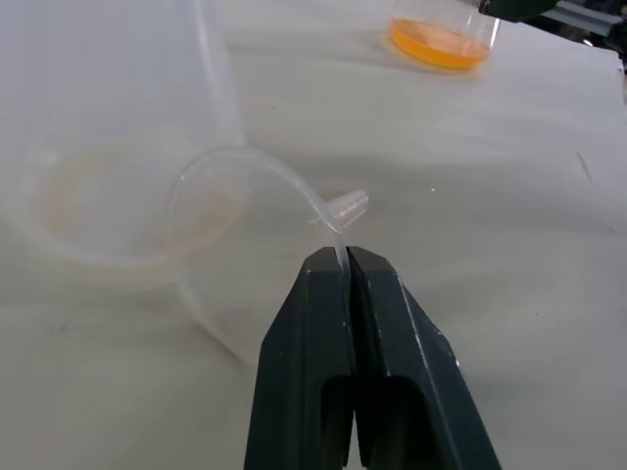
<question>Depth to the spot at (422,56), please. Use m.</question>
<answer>Approximately 0.334 m.</answer>
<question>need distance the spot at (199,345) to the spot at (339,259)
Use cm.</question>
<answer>Somewhere around 4.9 cm.</answer>
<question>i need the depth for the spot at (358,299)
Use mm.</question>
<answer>The depth is 73 mm.</answer>
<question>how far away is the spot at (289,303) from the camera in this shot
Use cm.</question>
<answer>Roughly 7.1 cm from the viewpoint.</answer>
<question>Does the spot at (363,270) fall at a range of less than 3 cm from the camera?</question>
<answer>No.</answer>
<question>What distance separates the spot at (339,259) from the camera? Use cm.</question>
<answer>Roughly 8.3 cm from the viewpoint.</answer>
